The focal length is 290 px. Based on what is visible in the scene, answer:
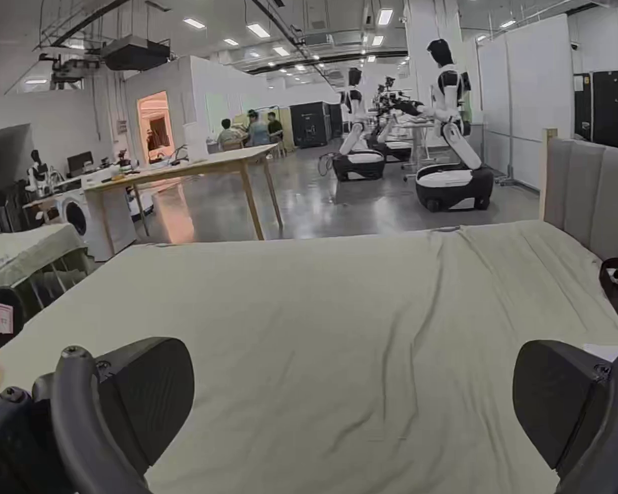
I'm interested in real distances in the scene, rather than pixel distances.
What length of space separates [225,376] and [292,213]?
2.560 metres

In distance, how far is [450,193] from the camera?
7.213ft

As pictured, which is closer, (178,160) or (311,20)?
(178,160)

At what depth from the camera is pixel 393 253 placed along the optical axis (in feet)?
3.074

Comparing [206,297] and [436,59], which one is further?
[436,59]

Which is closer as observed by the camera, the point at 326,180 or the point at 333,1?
the point at 326,180

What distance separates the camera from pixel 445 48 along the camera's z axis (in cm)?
184.9

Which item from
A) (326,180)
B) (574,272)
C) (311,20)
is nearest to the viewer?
(574,272)

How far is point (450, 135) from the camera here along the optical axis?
84.50 inches

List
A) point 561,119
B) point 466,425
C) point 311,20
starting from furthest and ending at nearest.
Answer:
point 311,20 → point 561,119 → point 466,425

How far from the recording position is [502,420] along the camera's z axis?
0.340 meters

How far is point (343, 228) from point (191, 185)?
182.00 inches

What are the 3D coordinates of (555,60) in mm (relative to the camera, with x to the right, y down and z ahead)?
(2102, -1572, 1443)

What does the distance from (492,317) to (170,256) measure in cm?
123.1

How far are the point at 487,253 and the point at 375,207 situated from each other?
2.021 m

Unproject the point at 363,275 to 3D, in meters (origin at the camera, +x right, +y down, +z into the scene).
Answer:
(0.162, 0.087, 0.843)

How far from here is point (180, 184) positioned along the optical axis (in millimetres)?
6252

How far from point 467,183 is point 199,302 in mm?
2212

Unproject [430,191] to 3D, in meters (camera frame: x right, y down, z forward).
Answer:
(1.048, -0.468, 2.295)

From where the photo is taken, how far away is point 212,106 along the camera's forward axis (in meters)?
6.878

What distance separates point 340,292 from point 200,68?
7.683m

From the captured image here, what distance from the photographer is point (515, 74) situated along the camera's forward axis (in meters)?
2.088

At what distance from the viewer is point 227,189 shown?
4.897 m
